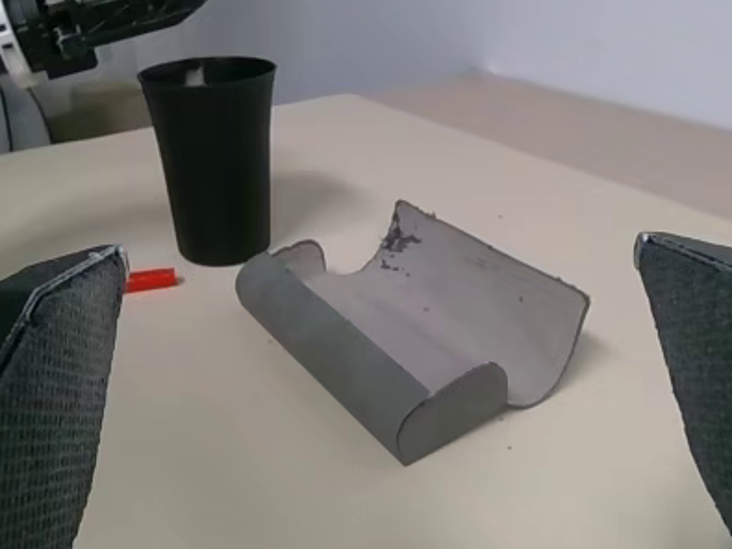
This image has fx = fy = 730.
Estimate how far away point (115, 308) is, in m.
0.10
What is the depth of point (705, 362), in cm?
8.5
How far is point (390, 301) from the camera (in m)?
0.41
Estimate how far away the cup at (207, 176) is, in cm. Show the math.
Actual size ≈ 12.8 cm
Opposite edges: (207, 58), (207, 264)
Apparent size = 264 - 58 = 206 px
Distance = focal length · actual size / apparent size = 730 · 12.8 / 206 = 45.4 cm
